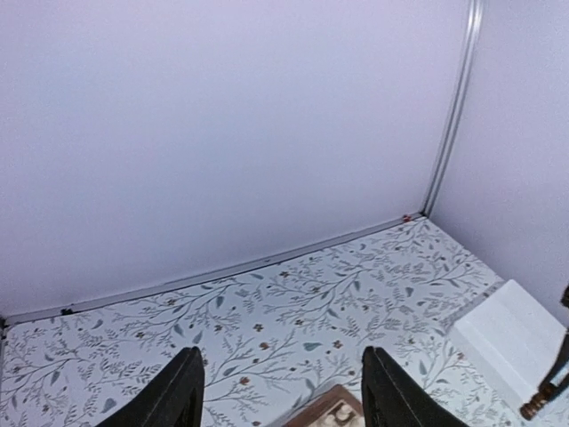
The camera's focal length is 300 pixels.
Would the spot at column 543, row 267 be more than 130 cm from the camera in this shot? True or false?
false
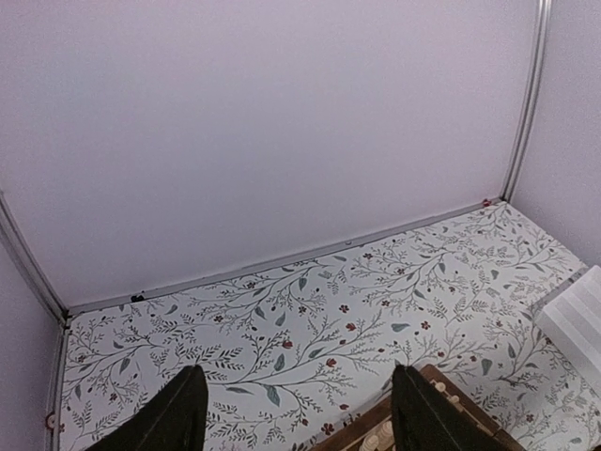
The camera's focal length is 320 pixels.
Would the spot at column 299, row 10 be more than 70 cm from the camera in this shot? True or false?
false
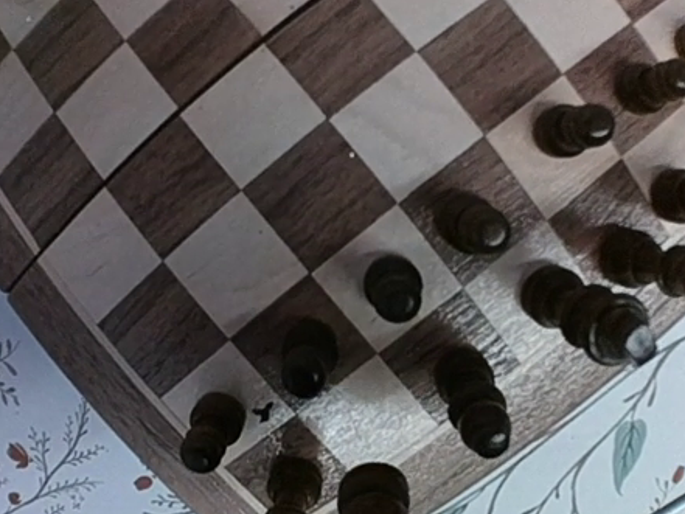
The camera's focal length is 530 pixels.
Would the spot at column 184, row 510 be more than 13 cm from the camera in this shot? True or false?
true
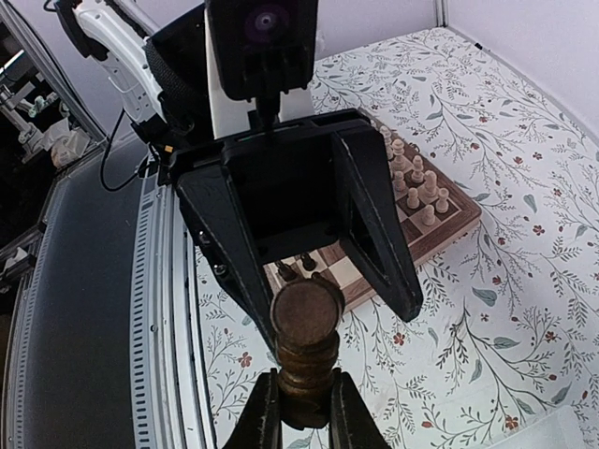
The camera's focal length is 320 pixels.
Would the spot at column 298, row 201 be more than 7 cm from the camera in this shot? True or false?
true
